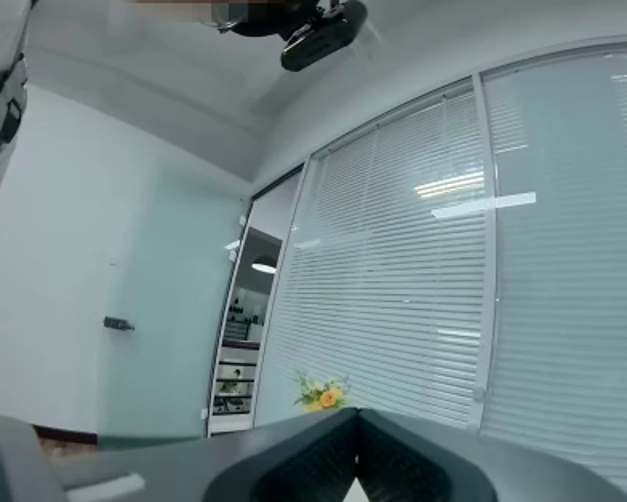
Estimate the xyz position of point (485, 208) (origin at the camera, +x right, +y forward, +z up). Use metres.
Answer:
(0.503, 0.614, 0.145)

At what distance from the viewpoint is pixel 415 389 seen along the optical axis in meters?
0.581

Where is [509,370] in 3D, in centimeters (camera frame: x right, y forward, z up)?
(45.6, 40.5, -26.9)

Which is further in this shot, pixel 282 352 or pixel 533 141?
pixel 282 352

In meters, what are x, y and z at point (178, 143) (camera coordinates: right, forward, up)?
(-1.257, 2.119, 1.014)

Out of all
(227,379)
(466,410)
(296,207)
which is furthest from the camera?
(227,379)

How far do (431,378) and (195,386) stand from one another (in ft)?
6.612

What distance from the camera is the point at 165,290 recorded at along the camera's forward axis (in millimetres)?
1851

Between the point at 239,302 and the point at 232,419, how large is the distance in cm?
117.3

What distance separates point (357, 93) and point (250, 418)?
7.022ft

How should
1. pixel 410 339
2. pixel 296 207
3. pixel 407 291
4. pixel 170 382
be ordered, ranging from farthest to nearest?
pixel 170 382, pixel 296 207, pixel 407 291, pixel 410 339

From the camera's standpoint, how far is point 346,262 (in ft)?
3.362

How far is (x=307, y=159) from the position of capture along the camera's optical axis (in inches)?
64.47

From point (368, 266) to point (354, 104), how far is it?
3.819 ft

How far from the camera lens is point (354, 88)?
1.577 meters

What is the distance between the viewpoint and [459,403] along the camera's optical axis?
1.532 ft

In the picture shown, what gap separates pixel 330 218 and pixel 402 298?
0.626 meters

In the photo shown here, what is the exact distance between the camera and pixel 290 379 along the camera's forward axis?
1.035m

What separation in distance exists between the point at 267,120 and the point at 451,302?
9.369 ft

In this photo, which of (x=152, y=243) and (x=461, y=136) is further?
(x=152, y=243)

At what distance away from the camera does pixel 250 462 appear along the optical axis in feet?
0.179

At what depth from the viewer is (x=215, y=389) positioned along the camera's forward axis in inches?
74.81

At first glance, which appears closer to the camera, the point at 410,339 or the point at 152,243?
the point at 410,339
